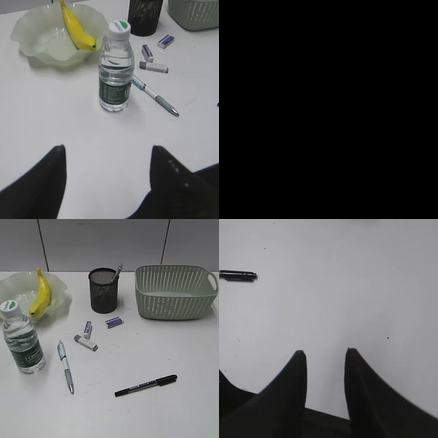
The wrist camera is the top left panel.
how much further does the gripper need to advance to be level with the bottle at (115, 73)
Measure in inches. 9.3 inches
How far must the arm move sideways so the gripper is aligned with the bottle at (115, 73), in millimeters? 15 millimeters right
